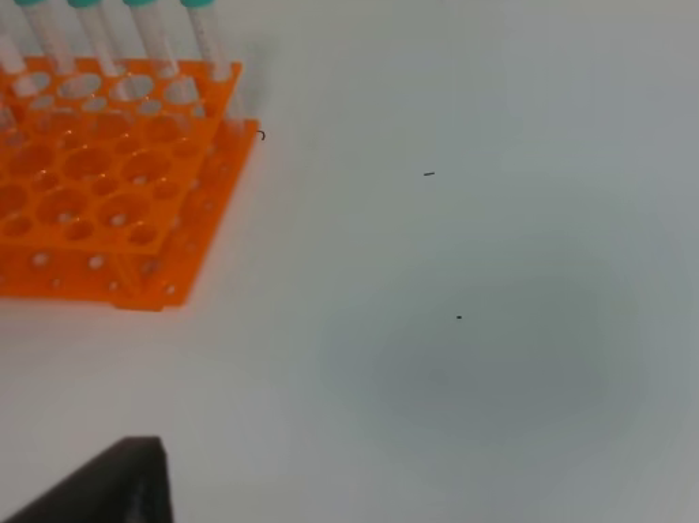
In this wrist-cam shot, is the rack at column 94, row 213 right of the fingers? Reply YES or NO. NO
